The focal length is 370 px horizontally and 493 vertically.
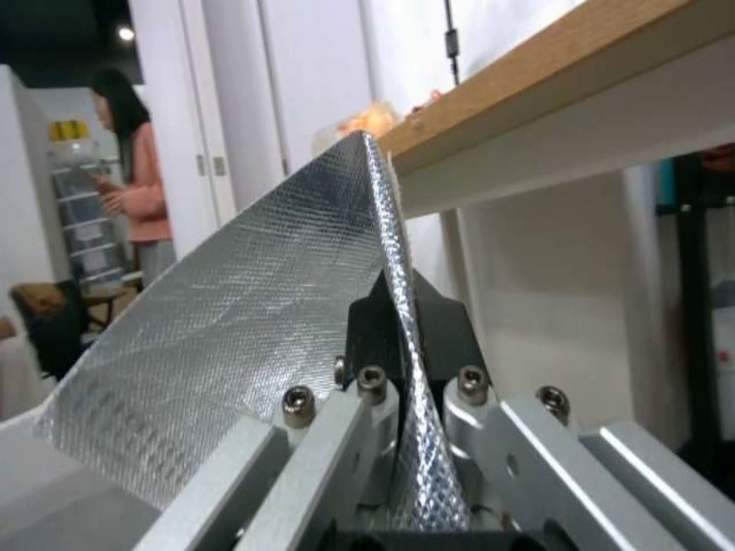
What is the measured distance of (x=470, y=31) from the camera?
1.09 m

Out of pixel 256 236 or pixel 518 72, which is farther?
pixel 518 72

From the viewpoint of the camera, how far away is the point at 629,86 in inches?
9.90

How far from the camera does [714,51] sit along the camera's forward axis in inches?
8.36

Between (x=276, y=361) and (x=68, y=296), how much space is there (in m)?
2.79

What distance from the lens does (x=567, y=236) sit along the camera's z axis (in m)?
0.94

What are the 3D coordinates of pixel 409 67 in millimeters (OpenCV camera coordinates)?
(153, -582, 1360)

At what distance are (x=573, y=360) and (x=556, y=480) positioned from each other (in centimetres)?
106.0

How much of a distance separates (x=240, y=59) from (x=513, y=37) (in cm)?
93.3

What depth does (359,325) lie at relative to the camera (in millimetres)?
118

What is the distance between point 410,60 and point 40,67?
223.24 inches

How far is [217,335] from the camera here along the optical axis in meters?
0.18

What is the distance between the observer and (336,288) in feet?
0.58

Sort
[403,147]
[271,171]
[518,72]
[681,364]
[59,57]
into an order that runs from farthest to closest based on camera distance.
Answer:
1. [59,57]
2. [271,171]
3. [681,364]
4. [403,147]
5. [518,72]

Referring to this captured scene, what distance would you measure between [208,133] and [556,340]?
1.10 m

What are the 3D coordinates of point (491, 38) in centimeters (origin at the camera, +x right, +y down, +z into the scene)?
(34.8, -50.4, 103.1)

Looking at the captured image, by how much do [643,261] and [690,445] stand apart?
41.7 centimetres

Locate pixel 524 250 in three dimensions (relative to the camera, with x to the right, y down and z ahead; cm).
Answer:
(44.6, -6.0, 105.6)

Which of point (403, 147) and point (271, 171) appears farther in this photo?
point (271, 171)

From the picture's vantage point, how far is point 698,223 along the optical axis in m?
0.81

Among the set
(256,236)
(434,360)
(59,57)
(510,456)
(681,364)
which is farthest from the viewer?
(59,57)

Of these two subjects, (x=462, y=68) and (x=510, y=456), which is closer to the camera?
(x=510, y=456)

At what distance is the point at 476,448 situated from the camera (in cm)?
9.0
